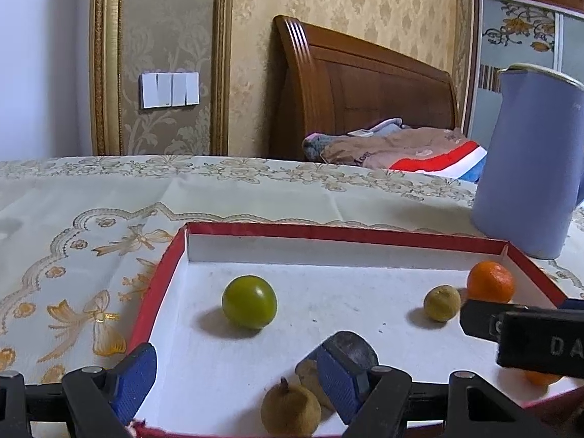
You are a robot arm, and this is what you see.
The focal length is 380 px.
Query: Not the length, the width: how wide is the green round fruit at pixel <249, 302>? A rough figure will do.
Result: around 4 cm
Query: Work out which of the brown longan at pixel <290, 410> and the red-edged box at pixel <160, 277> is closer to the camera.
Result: the brown longan
